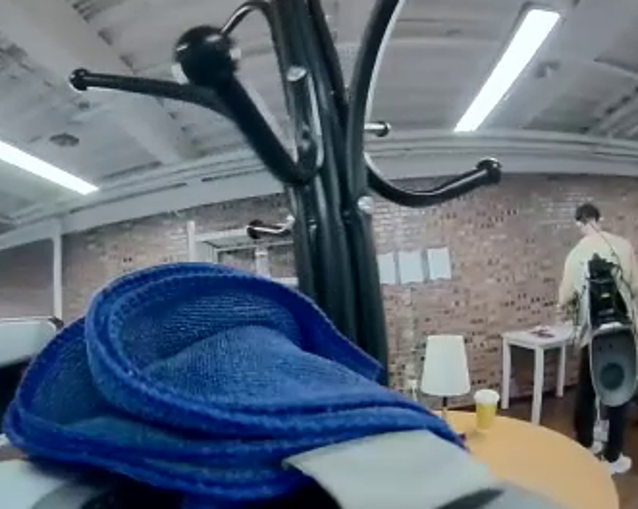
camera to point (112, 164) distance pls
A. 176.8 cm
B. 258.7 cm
B.

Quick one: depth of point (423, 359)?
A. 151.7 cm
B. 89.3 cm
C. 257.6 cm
C.

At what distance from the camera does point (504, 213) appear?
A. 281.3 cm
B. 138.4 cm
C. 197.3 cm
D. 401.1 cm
A.

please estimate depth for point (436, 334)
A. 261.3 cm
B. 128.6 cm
A.

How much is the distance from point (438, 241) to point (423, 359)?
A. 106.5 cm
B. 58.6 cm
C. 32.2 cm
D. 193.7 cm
A.

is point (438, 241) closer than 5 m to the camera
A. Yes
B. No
A.

